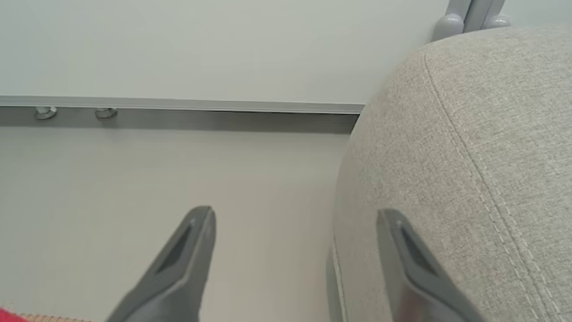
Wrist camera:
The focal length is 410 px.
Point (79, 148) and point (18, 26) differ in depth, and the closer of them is point (18, 26).
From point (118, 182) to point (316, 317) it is 0.37 m.
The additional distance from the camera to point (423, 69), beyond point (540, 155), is 0.10 m.
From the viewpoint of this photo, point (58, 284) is 0.51 m away.
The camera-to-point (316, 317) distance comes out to 0.50 m.
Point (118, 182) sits 0.64 m from the camera.
